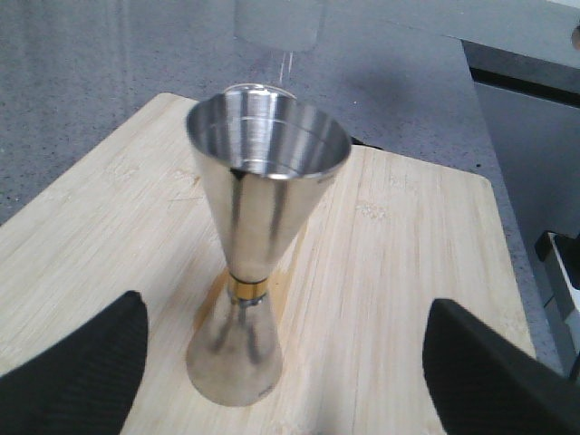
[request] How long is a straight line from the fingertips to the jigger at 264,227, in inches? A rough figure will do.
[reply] about 1 inch
